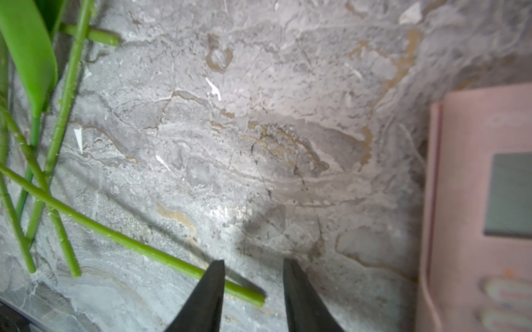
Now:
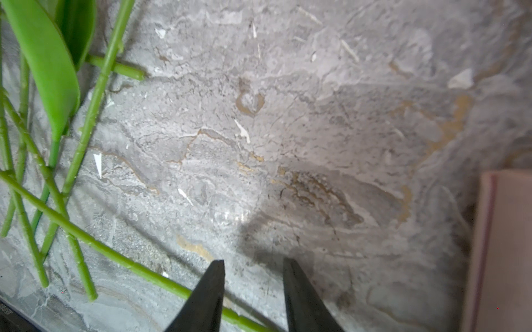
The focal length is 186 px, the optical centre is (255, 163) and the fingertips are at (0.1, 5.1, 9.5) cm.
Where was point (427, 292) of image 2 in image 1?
[390, 233]
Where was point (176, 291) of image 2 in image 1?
[159, 262]
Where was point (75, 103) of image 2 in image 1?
[53, 76]
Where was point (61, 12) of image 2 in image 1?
out of view
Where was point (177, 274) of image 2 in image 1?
[158, 244]
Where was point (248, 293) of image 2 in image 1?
[226, 255]
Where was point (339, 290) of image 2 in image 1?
[310, 241]
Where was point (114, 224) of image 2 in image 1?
[97, 199]
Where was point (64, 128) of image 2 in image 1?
[43, 103]
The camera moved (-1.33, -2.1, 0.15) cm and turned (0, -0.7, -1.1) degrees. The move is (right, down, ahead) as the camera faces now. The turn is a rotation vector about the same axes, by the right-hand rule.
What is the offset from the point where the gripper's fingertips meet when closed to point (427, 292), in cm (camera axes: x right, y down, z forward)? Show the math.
Match in image 1: (390, 233)
Lens distortion: small
With the camera's turn undone = (390, 233) rotated by (0, 0.7, 1.1) degrees = (392, 236)
Shift in y = 236 - 292 = -56 px
Pixels from centre = 236 - 163 = 73 px
Depth = (focal length · move down - pixels from centre · move ahead) / shift = (186 · (-2.1) - 73 · 0.15) / (-56) = (-390.6 - 10.95) / (-56) = -401.55 / (-56) = 7.2 cm
Right of the camera ≈ 6.7 cm
Down from the camera ≈ 4.7 cm
From the fingertips = (right, down, depth) - fingertips = (6.7, 4.7, 7.2) - (0.1, 5.1, 9.5) = (6.6, -0.4, -2.3) cm
Between the fingers? no
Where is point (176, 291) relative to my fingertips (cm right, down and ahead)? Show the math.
Match in image 1: (159, 262)
Lens distortion: small
With the camera's turn undone = (159, 262) rotated by (0, 0.7, 1.1) degrees = (160, 260)
Shift in y = 260 - 291 = -31 px
Pixels from centre = 260 - 163 = 97 px
Depth = (focal length · move down - pixels from centre · move ahead) / shift = (186 · (-2.1) - 97 · 0.15) / (-31) = (-390.6 - 14.55) / (-31) = -405.15 / (-31) = 13.1 cm
Right of the camera ≈ -5.5 cm
Down from the camera ≈ 8.4 cm
From the fingertips = (right, down, depth) - fingertips = (-5.5, 8.4, 13.1) - (0.1, 5.1, 9.5) = (-5.6, 3.3, 3.6) cm
Between the fingers? no
